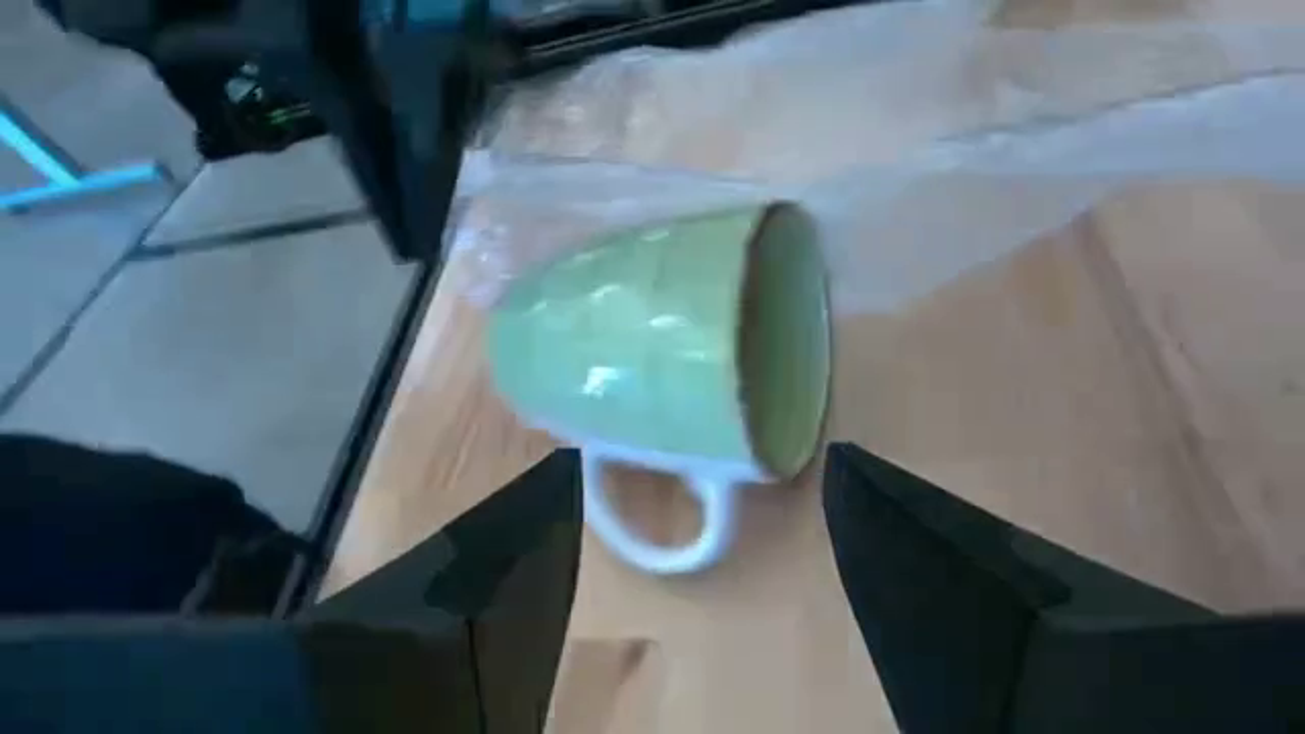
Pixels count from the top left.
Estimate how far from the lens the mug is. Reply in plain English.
From the lens, the mug is about 18.6cm away.
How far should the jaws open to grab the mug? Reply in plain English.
For the mug, the width is 10.7cm.
